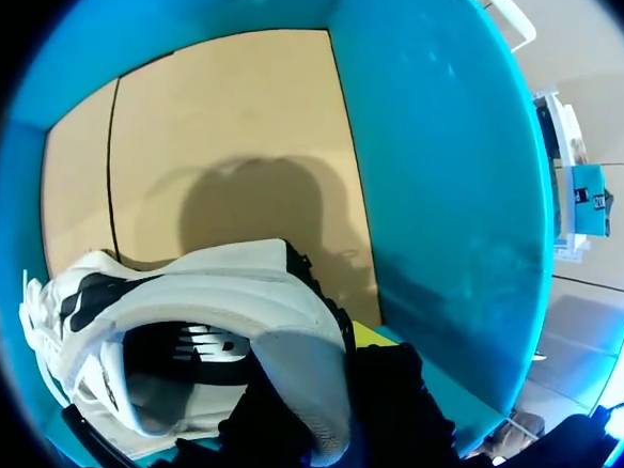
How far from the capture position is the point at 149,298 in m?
0.072

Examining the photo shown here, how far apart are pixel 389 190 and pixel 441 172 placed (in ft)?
0.156

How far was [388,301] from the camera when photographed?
0.535 ft

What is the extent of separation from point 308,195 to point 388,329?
128 millimetres

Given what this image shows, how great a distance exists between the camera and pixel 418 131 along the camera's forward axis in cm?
9.3

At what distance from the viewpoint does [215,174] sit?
0.482 ft

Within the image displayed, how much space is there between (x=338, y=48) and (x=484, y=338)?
0.227m

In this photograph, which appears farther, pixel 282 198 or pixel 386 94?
pixel 282 198

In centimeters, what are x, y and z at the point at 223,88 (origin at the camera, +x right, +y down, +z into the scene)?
(-7.3, -11.4, 14.1)

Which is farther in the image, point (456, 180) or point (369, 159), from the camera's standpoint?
point (369, 159)

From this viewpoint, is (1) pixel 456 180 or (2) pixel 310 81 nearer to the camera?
(1) pixel 456 180

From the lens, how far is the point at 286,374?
0.197ft

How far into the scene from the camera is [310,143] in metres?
0.159

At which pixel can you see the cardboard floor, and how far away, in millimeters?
(216, 138), 145 millimeters

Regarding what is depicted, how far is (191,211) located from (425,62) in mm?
167

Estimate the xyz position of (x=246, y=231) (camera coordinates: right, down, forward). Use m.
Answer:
(-0.046, -0.002, 0.154)

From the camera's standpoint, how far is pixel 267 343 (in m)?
0.065

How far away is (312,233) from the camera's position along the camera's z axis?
163mm
